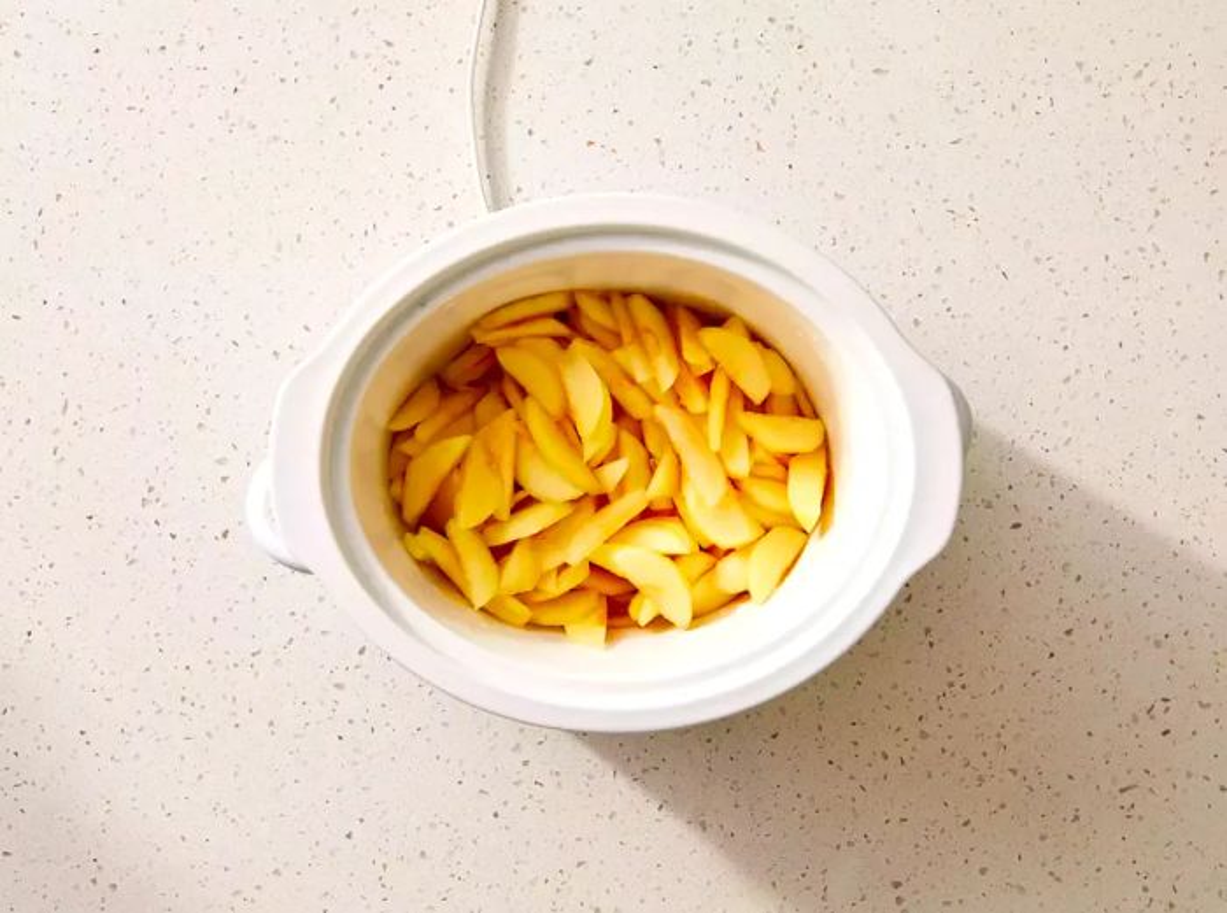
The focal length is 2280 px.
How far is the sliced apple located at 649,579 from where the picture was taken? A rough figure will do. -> 1.4 m
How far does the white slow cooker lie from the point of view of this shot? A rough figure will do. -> 1.3 m
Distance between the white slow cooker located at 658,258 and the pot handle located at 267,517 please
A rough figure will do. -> 0.3 m
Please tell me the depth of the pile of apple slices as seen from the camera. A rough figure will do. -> 1.4 m
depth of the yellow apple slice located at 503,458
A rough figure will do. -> 1.4 m
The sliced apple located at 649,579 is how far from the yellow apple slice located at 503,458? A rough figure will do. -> 0.1 m
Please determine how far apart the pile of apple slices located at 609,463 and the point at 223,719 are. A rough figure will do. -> 0.3 m
